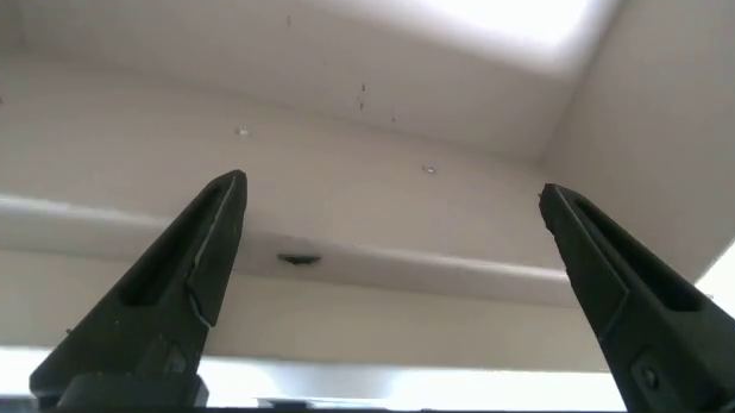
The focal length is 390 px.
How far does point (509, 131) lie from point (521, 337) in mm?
158

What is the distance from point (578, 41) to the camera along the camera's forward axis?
0.777 ft

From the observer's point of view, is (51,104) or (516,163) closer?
(51,104)

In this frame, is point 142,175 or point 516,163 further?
point 516,163

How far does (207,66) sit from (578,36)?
0.737 feet

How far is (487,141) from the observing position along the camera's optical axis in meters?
0.271

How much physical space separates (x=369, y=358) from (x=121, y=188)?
0.353 ft

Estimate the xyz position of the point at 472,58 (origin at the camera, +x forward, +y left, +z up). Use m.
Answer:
(0.240, -0.066, 0.092)

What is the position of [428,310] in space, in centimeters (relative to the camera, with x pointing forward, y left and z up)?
(15.9, -2.5, -4.2)

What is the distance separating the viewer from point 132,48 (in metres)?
0.214

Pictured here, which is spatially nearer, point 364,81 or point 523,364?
point 523,364

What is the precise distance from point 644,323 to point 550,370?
74 millimetres

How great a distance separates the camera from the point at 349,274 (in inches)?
6.18

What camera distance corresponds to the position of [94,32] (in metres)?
0.208

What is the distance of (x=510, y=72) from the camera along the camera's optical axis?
0.808 ft

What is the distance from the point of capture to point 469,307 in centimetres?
16.6

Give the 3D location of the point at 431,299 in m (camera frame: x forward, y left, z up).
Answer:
(0.165, -0.027, -0.039)

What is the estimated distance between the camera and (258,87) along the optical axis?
9.24 inches

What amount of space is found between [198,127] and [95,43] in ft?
0.276

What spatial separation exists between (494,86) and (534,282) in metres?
0.140

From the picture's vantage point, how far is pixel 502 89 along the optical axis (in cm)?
25.2
